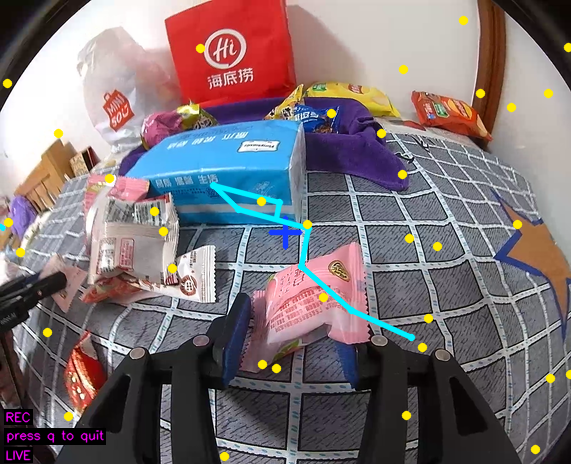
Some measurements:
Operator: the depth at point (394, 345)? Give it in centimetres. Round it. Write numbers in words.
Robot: Seven centimetres
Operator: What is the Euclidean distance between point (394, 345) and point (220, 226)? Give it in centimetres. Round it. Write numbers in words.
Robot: Fifteen centimetres
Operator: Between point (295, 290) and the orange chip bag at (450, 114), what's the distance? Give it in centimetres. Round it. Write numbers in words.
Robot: Forty-eight centimetres
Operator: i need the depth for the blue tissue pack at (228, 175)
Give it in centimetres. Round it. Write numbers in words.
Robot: Thirteen centimetres
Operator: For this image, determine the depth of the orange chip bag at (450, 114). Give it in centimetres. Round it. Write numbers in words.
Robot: Thirty centimetres
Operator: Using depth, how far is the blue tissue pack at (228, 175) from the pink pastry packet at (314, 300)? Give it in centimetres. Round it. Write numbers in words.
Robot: Nine centimetres
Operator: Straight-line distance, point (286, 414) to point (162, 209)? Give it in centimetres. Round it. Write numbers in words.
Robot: Fifteen centimetres
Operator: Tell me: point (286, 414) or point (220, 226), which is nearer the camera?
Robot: Point (286, 414)
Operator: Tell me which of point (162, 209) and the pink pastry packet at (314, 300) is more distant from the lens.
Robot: Point (162, 209)
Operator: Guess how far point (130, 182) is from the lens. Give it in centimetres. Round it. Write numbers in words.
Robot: Fourteen centimetres
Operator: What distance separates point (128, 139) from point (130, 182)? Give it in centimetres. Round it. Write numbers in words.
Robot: Thirty-nine centimetres
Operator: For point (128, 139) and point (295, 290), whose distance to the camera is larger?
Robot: Point (128, 139)
